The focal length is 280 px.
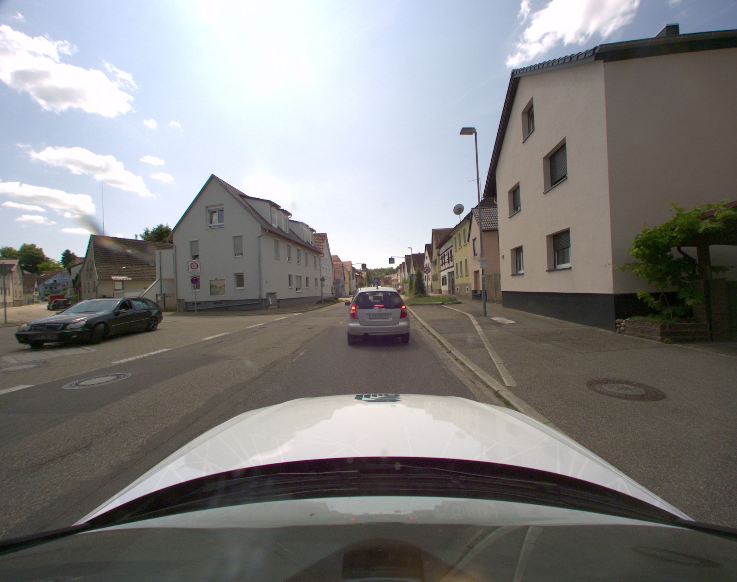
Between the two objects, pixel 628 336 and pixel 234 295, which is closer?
pixel 628 336

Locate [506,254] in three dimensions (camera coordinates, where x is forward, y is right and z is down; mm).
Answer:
(14133, 6811, -1776)

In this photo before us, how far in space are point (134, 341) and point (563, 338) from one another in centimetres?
1256

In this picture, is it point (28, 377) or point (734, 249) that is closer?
point (28, 377)

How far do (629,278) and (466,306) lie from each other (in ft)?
34.5

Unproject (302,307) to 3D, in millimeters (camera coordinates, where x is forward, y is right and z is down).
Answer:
(24953, -6447, 1590)

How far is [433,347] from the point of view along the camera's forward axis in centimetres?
705

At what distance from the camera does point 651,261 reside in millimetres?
6018

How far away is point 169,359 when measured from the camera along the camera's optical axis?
20.7ft

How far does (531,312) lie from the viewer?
11.6 metres

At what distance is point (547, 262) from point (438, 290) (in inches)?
1438

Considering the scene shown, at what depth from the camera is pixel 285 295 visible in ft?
85.4

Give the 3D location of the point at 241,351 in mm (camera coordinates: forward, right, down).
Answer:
(6869, -3301, 1527)

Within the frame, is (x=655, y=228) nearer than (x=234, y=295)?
Yes

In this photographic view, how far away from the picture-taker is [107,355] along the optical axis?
22.5ft

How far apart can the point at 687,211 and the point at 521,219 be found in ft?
22.3

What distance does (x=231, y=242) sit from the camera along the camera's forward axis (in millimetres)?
22704

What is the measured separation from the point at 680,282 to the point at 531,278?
4797mm

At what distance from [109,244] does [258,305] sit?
99.5 feet

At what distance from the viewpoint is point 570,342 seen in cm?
622

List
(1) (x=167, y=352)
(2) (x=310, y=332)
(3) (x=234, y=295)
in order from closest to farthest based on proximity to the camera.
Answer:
(1) (x=167, y=352), (2) (x=310, y=332), (3) (x=234, y=295)

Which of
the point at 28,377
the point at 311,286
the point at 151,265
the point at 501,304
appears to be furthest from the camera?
the point at 151,265

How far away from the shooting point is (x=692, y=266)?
612cm
